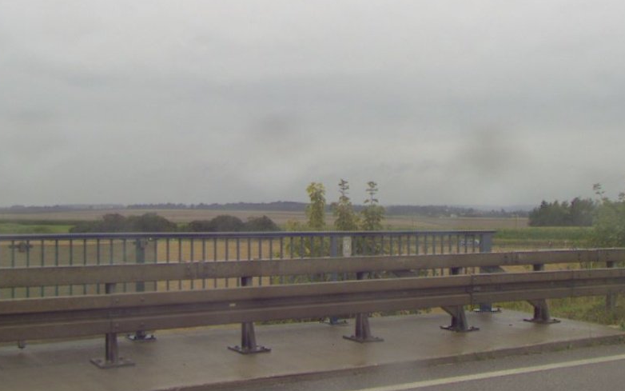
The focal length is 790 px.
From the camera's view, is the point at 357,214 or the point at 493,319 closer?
the point at 493,319

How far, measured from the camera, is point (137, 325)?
6422 millimetres

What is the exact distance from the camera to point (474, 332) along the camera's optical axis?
27.5 feet

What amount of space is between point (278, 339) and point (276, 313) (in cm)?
58

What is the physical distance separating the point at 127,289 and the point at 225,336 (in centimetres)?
103

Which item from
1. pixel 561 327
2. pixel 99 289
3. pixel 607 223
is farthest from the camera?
pixel 607 223

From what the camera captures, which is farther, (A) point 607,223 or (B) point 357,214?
(A) point 607,223

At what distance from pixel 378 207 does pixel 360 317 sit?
6.27 metres

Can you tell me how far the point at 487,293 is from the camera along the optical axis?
28.4ft

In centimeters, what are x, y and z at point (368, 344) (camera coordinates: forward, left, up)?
(764, -52, -138)

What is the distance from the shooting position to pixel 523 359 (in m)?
7.57

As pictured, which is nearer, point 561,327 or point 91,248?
point 91,248

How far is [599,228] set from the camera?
1931 cm

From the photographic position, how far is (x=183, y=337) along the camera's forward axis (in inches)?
287

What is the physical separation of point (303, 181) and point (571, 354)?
24.3 ft

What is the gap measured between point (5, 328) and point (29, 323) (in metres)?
0.18

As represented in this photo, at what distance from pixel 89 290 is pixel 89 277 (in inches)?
32.4

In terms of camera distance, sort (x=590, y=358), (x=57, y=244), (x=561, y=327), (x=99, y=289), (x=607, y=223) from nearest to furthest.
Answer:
(x=99, y=289) < (x=57, y=244) < (x=590, y=358) < (x=561, y=327) < (x=607, y=223)

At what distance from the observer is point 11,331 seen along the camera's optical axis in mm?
5801

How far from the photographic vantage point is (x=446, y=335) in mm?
8154

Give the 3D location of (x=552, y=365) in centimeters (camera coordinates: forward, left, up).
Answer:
(735, -217, -148)

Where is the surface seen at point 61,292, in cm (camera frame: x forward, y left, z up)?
(698, 228, -84)

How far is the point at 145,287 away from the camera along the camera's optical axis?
7.56m
